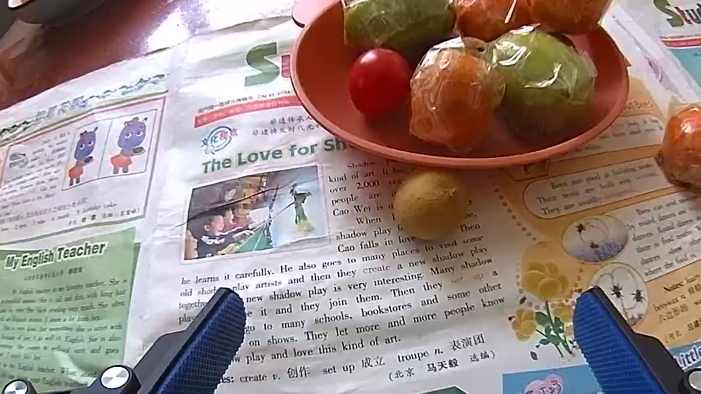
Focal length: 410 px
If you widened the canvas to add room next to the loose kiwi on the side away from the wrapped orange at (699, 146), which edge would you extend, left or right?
Left.

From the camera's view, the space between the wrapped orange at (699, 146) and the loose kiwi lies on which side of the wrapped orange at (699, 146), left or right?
Left.

